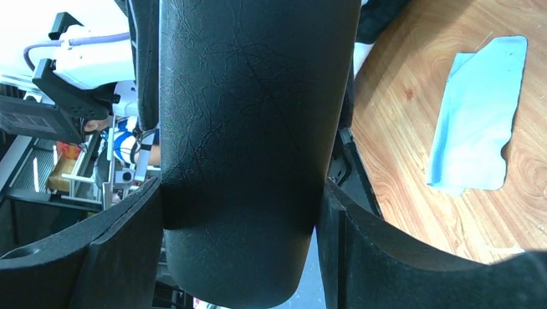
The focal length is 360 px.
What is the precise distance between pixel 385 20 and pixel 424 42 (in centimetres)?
6.6

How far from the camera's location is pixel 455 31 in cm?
39.0

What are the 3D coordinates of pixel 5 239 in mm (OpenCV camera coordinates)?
(-3102, 984, 4028)

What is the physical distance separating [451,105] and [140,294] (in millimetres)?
354

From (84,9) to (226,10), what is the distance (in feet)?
2.69

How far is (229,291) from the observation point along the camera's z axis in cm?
13.3

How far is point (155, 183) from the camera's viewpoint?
5.04 inches

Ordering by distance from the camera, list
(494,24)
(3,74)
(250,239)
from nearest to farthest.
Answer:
(250,239) → (494,24) → (3,74)

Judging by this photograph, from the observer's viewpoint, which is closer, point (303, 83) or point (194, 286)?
point (303, 83)

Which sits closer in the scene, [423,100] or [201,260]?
[201,260]

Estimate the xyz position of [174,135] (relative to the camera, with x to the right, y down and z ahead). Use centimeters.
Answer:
(-3.2, -0.6, 11.6)

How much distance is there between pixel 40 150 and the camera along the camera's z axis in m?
4.21

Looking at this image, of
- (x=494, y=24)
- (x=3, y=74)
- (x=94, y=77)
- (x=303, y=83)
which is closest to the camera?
(x=303, y=83)

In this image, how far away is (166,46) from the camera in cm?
10.6

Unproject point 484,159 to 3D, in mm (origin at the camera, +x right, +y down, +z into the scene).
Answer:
(187, 4, 326)

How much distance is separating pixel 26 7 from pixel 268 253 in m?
0.91

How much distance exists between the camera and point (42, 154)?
4221 millimetres

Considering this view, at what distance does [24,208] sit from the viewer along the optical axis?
4.12m

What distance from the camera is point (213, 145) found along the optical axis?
11.3 centimetres

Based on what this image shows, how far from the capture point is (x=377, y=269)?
0.229 ft

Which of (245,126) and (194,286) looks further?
(194,286)

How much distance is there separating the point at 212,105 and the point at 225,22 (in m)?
0.02

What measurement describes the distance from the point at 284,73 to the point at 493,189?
0.931 ft
